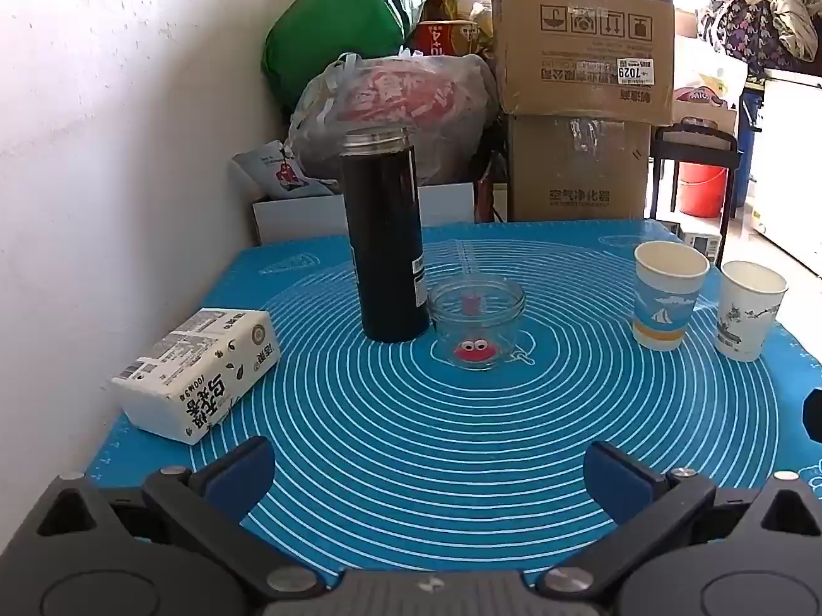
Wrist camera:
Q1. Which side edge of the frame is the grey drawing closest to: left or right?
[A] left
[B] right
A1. B

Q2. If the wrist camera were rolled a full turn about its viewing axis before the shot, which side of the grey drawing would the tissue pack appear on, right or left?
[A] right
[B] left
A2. B

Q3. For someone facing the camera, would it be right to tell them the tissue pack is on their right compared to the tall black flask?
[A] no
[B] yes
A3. B

